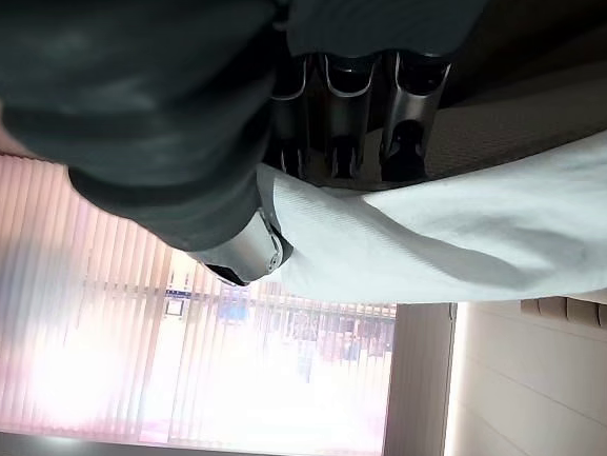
In terms of depth, which comes first from the camera: the point at 265,76 or the point at 247,274? Reply in plain English. Checking the point at 265,76 against the point at 247,274, the one with less depth is the point at 265,76.
how far away is the point at 110,135 from the camera in this shot
Use inches. Reply in plain English. The range from the camera to the point at 110,135 is 2.9 inches.
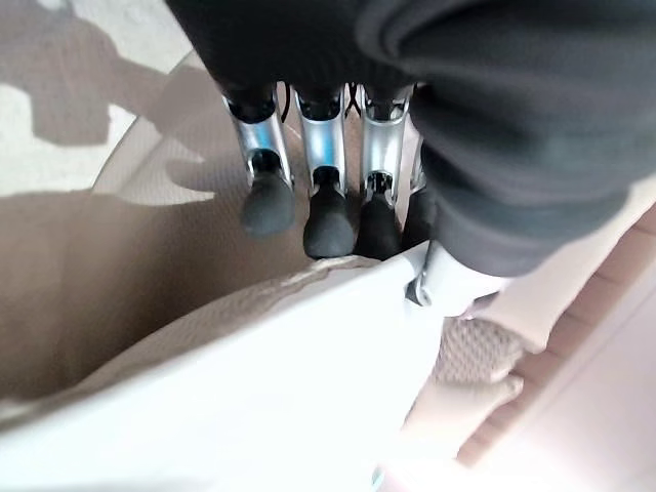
In terms of depth, which comes first from the camera: the point at 636,315 or the point at 340,66? Reply in plain English. Checking the point at 636,315 against the point at 340,66, the one with less depth is the point at 340,66.
how far away is the point at 615,298 from the camera in this shot
Use inches. Reply in plain English. The range from the camera to the point at 615,298 is 36.4 inches.
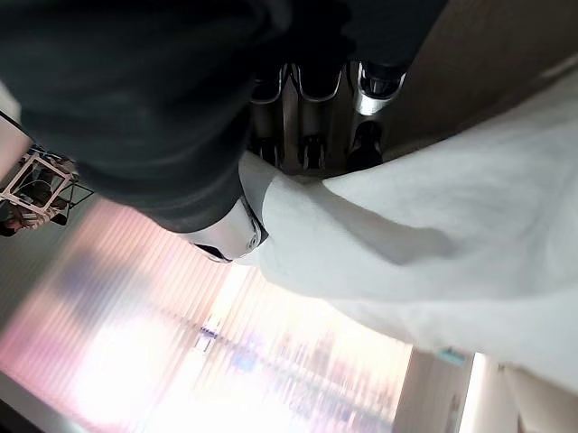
In terms of depth, which comes first from the camera: the point at 278,16 or the point at 71,329? Reply in plain English. Checking the point at 278,16 against the point at 71,329, the one with less depth is the point at 278,16.
how far away is the point at 145,167 from the camera in this shot
Use inches. Reply in plain English. The range from the camera to the point at 145,167 is 5.0 inches.
